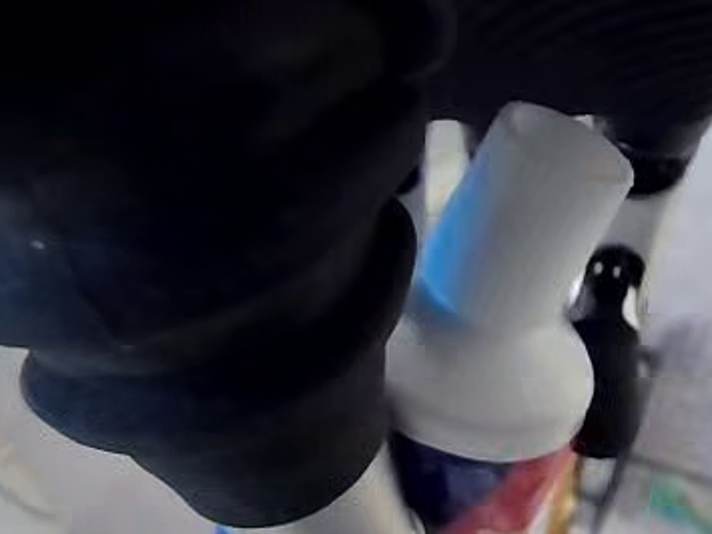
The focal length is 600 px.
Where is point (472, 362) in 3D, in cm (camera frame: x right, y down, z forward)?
(1.9, 1.5, 9.3)

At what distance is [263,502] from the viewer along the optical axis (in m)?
0.074

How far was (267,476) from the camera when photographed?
0.233ft

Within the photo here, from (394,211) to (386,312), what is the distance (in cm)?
1.1

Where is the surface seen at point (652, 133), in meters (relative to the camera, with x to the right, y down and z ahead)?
(0.049, -0.022, 0.098)

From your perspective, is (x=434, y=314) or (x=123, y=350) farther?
(x=434, y=314)

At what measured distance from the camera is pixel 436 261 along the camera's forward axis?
9.6cm

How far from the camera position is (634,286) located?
12.5 cm

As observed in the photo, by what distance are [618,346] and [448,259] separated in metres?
0.053

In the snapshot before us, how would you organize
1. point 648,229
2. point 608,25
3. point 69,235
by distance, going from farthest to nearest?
point 648,229 → point 608,25 → point 69,235

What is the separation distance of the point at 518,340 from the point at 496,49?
42mm

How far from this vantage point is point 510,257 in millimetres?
88

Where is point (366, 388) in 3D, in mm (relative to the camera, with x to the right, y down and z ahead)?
(1, 14, 70)

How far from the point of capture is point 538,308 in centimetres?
9.2

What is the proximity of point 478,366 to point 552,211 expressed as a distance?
0.027 meters

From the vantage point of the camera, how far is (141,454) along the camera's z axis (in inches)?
2.63

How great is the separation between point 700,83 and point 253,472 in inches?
3.19

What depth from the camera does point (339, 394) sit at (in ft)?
0.216

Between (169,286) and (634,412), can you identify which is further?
(634,412)

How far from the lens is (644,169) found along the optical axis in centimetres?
11.0

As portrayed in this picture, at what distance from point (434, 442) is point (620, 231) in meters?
0.063

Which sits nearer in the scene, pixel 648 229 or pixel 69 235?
pixel 69 235

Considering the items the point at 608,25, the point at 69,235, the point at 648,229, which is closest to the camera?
the point at 69,235
